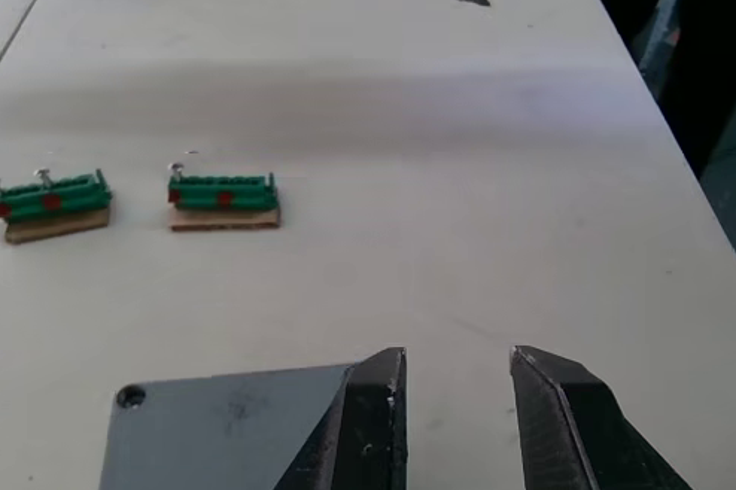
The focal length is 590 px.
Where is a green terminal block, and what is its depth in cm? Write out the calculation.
Pixel: (49, 200)
Edges: (46, 170), (54, 217)
Span in pixels = √((54 − 46)² + (217 − 170)²) = 48 px
True span ≈ 2.0 cm
Depth = focal length × true span / span in pixels = 590 × 2.0 / 48 = 24.6 cm
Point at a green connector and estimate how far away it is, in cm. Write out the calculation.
Pixel: (188, 192)
Edges: (169, 187), (276, 189)
Span in pixels = √((276 − 169)² + (189 − 187)²) = 107 px
True span ≈ 4.6 cm
Depth = focal length × true span / span in pixels = 590 × 4.6 / 107 = 25.4 cm
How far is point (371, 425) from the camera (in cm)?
7.2
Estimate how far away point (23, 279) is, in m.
0.24
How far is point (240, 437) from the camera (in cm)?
15.0
